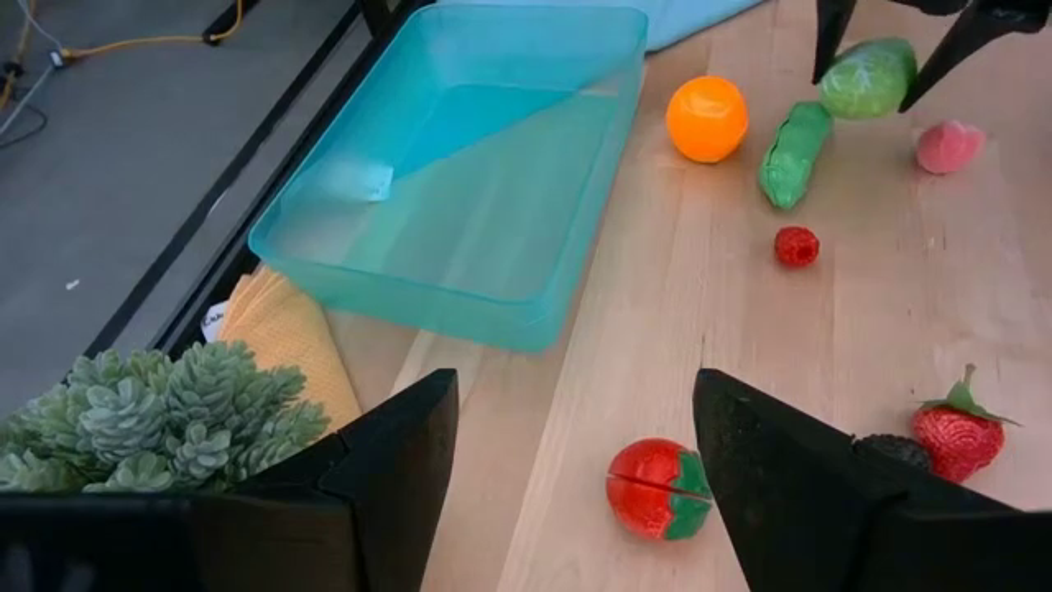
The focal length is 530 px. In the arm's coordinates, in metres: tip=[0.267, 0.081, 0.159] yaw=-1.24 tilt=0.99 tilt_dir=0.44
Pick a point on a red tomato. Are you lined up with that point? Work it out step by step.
Red tomato: at (659, 490)
Going straight down, the gripper lands at: (613, 558)
Gap right in the image ≈ 0.022 m
Gap up in the image ≈ 0.019 m
Image right, in the arm's axes = (cos(yaw), sin(yaw)) = (cos(-1.24), sin(-1.24)) = (0.325, -0.946)
Image up, in the arm's axes = (-sin(yaw), cos(yaw)) = (0.946, 0.325)
Move = gap right × image right + gap up × image up = 0.022 × (0.325, -0.946) + 0.019 × (0.946, 0.325) = (0.025, -0.015) m
Target = tip + move = (0.267, 0.081) + (0.025, -0.015) = (0.292, 0.066) m
Distance to move = √(0.025² + (-0.015)²) = 0.029 m
Lined up (within 0.02 m)? 0.029 ≥ 0.02, so no
